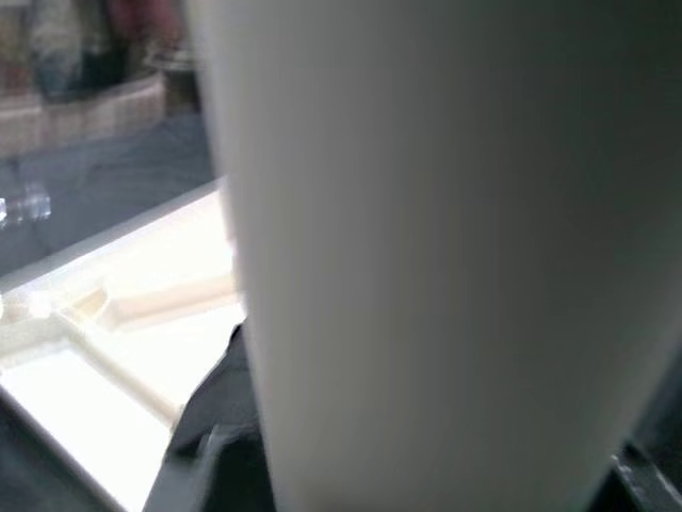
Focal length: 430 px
Estimate depth: the table leg near 426,245.
Answer: 4.5 cm.
Is the surface at 399,79 at less than 7.5 cm from the camera?
Answer: Yes.
Guess how far the surface at 85,188 is from the lens.
Answer: 50.0 cm.
Which one's nearer, the surface at 182,456 or the surface at 77,403?
Answer: The surface at 182,456.
Estimate, in the real 3D scene, the distance from the table leg near 426,245 to the surface at 399,79.
Answer: 1.7 cm.
What's the 3D distance the surface at 309,283 to the surface at 85,188?
Answer: 54.4 cm.
Does the surface at 537,99 or the surface at 622,491 sit farther from the camera?
Answer: The surface at 622,491.
depth from camera for the surface at 309,283
Answer: 5.1 cm.
